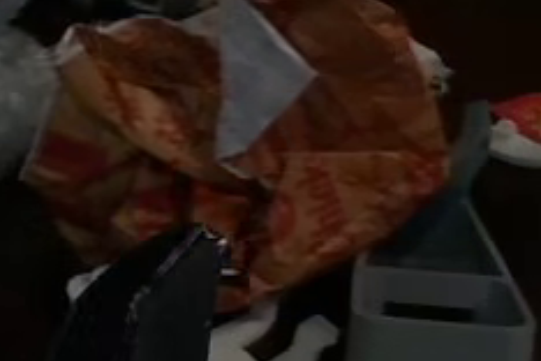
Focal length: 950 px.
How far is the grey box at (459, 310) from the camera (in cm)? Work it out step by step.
Real span ≈ 5.0 cm
Edge pixels: (353, 300), (532, 317)
Span in the image = sqrt((532 - 353)^2 + (317 - 300)^2) = 180 px
Depth = focal length * real span / span in the image = 950 * 5.0 / 180 = 26.4 cm
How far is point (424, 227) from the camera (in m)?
0.299
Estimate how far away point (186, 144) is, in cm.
28.4
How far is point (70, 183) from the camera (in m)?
0.297
